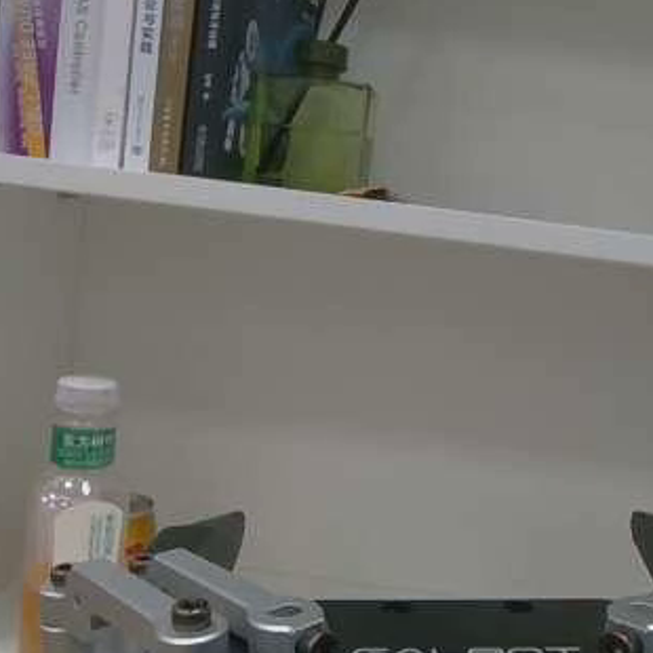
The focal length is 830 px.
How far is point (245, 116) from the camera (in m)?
0.608
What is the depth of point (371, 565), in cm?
78.5
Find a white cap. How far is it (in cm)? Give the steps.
Pixel: (83, 394)
Opposite edges: (55, 396), (119, 396)
Apparent size = 119 − 55 = 64 px
Real size ≈ 4.0 cm
Distance = focal length × real size / apparent size = 830 × 4.0 / 64 = 51.9 cm
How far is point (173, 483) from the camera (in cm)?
78.1
